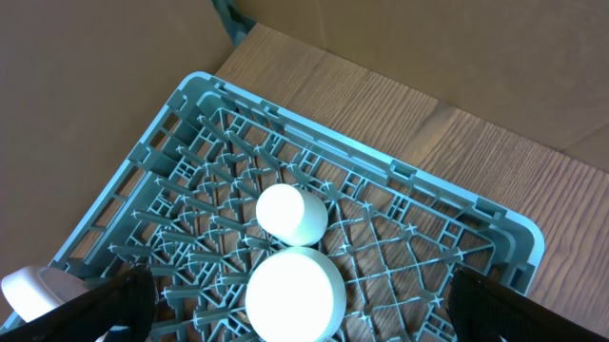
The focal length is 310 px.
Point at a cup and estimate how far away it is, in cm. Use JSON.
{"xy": [292, 211], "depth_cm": 34.2}
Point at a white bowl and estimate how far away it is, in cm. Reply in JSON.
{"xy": [293, 294], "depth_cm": 33.7}
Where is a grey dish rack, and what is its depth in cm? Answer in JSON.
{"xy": [457, 238], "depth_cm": 39.1}
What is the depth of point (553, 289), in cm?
36.2
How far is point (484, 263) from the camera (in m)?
0.38
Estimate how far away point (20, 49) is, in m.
0.34
